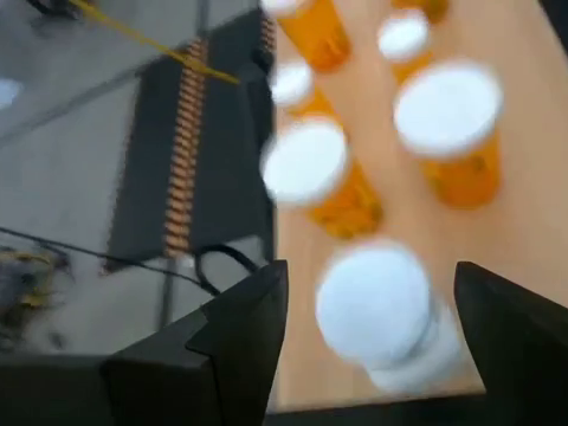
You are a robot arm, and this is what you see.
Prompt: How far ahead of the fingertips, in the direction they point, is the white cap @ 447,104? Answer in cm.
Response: 7.6 cm

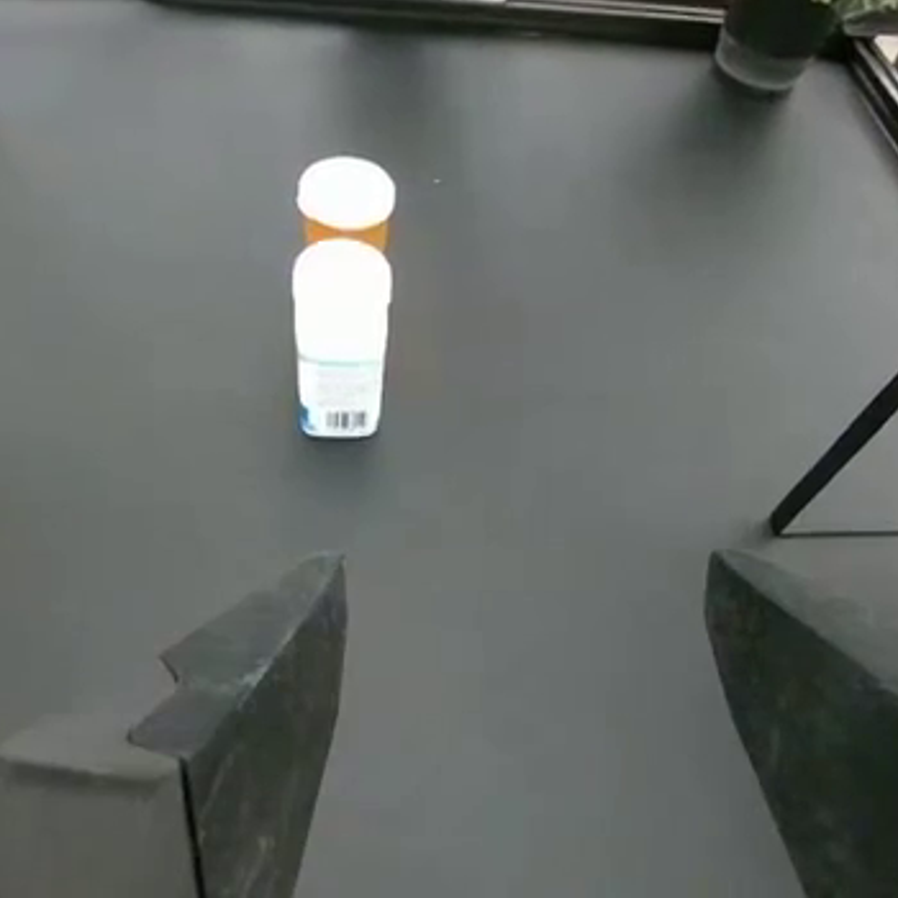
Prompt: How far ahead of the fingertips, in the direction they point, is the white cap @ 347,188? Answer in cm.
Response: 31.7 cm

